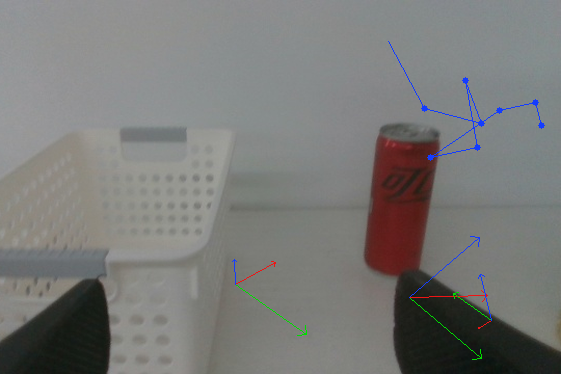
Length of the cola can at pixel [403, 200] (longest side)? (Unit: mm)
Around 153 mm.
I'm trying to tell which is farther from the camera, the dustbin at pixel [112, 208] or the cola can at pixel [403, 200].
The dustbin.
